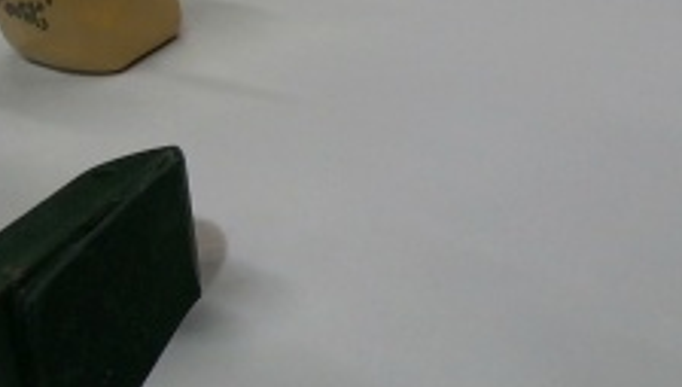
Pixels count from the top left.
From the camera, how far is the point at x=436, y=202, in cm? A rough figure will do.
Roughly 23 centimeters from the viewpoint.

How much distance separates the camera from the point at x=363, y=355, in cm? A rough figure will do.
Its depth is about 19 centimeters.

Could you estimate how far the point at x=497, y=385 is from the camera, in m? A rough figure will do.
Close to 0.17 meters.

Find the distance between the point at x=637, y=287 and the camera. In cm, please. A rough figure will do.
That's 19 centimeters.

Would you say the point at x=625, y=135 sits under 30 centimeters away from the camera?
yes

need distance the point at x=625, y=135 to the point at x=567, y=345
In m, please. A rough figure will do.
It's about 0.11 meters.

